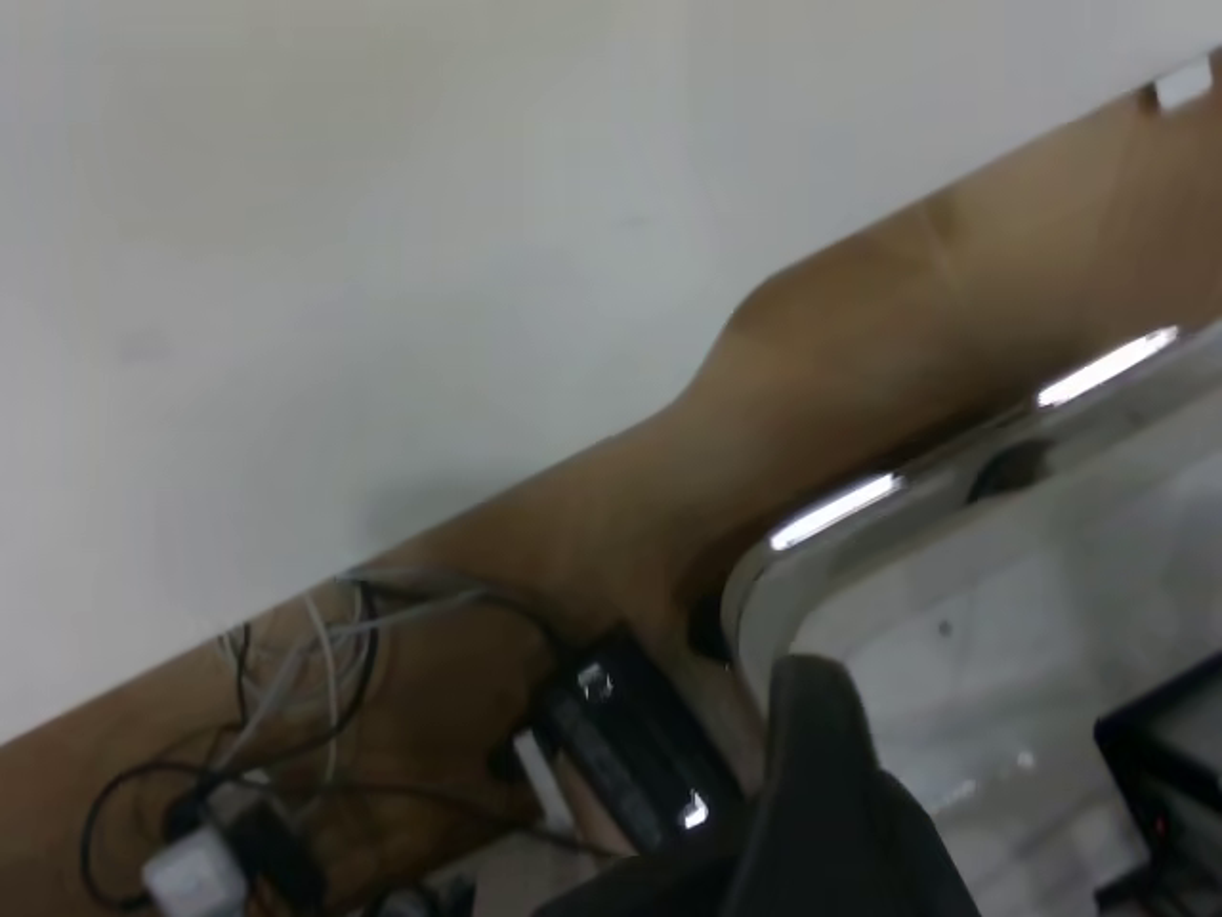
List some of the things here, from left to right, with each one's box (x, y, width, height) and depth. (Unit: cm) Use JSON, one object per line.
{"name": "white power plug", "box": [143, 827, 105, 90], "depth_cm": 42.6}
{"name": "grey cable", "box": [216, 636, 99, 134], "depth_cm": 43.3}
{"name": "grey cable", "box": [328, 590, 159, 44], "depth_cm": 43.4}
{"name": "black cable", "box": [349, 577, 226, 84], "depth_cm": 43.9}

